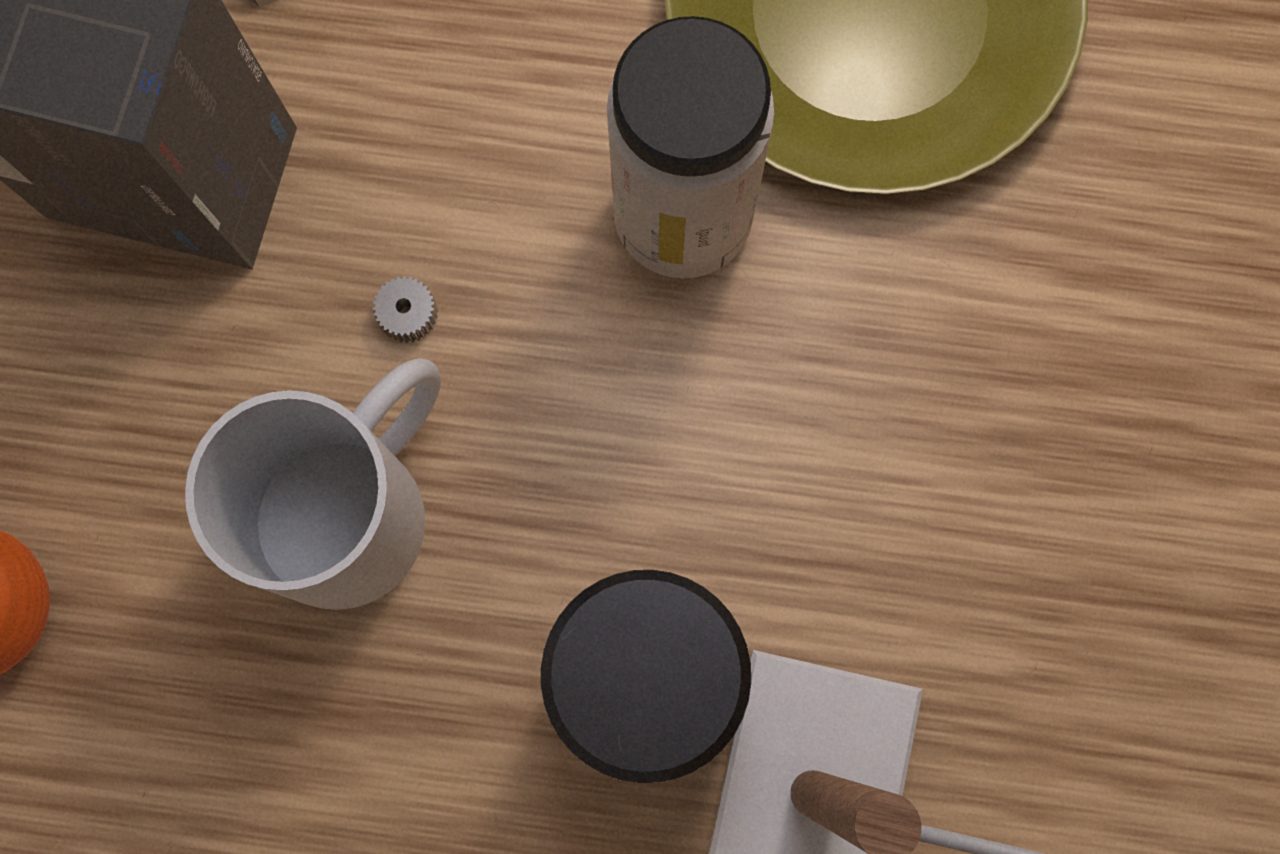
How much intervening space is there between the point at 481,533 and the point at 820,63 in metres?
0.256

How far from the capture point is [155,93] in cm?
54.3

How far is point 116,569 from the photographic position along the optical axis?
2.182ft

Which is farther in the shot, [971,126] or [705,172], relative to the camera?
[971,126]

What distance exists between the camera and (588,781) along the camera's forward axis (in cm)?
64.8

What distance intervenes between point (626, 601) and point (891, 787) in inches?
6.18

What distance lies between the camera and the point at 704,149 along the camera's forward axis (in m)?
0.549

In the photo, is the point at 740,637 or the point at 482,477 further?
the point at 482,477

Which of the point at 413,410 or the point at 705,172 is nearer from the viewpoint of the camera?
the point at 705,172

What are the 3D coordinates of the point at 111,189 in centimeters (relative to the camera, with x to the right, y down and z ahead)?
(-20.5, -9.2, 61.2)

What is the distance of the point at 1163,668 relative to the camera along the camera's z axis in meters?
0.655

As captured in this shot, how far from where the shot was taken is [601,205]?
2.275 feet

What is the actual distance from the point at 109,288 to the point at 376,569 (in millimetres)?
192

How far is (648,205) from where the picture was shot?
0.598 m

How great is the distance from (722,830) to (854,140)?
299mm

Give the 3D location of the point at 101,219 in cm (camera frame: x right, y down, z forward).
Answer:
(-22.8, -8.8, 66.8)

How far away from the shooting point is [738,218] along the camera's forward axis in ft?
2.051
